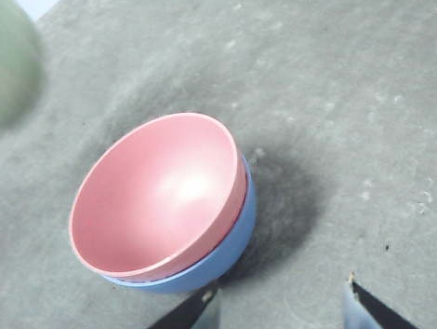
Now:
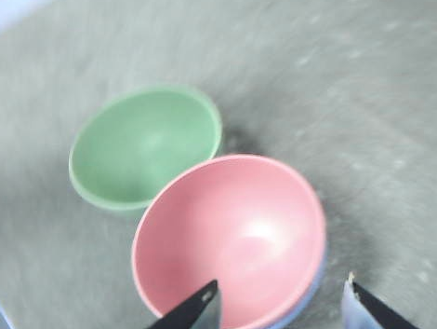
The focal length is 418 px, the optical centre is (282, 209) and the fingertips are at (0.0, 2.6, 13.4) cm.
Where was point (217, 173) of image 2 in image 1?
[146, 140]
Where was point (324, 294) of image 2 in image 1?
[274, 236]
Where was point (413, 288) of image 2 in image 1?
[357, 208]
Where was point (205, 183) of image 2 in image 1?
[137, 152]
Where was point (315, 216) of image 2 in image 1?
[236, 156]
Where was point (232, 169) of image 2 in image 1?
[160, 131]
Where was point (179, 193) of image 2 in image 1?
[113, 166]
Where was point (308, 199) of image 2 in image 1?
[230, 143]
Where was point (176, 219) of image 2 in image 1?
[114, 193]
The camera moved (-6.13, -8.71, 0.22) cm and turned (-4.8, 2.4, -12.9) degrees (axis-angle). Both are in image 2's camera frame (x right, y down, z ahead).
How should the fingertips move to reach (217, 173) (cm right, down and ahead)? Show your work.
In image 1: (146, 140)
Lens distortion: small
Corrected for the turn = (146, 140) rotated by (4.8, -2.4, 12.9) degrees = (147, 71)
Disparity in y = 71 − 173 = -102 px
Pixels from centre = 71 − 209 = -138 px
Depth = (focal length × move down − pixels from centre × move ahead) ÷ disparity = (418 × (-8.71) − (-138) × 0.22) ÷ (-102) = (-3640.78 − (-30.36)) ÷ (-102) = -3610.42 ÷ (-102) = 35.4 cm
Right of the camera = (x − centre x) × depth ÷ focal length = (217 − 282) × 35.4 ÷ 418 = -5.5 cm
Down from the camera = (y − centre y) × depth ÷ focal length = (173 − 209) × 35.4 ÷ 418 = -3.0 cm
Offset = (right, down, depth) − fingertips = (-5.5, -3.0, 35.4) − (0.0, 2.6, 13.4) = (-5.5, -5.6, 22.0) cm
Between the fingers? no
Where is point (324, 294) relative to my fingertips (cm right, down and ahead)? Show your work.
In image 1: (274, 236)
Lens distortion: small
Corrected for the turn = (274, 236) rotated by (4.8, -2.4, 12.9) degrees = (255, 197)
Disparity in y = 197 − 294 = -97 px
Pixels from centre = 197 − 209 = -12 px
Depth = (focal length × move down − pixels from centre × move ahead) ÷ disparity = (418 × (-8.71) − (-12) × 0.22) ÷ (-97) = (-3640.78 − (-2.64)) ÷ (-97) = -3638.14 ÷ (-97) = 37.5 cm
Right of the camera = (x − centre x) × depth ÷ focal length = (324 − 282) × 37.5 ÷ 418 = 3.8 cm
Down from the camera = (y − centre y) × depth ÷ focal length = (294 − 209) × 37.5 ÷ 418 = 7.6 cm
Offset = (right, down, depth) − fingertips = (3.8, 7.6, 37.5) − (0.0, 2.6, 13.4) = (3.8, 5.0, 24.1) cm
Between the fingers? no
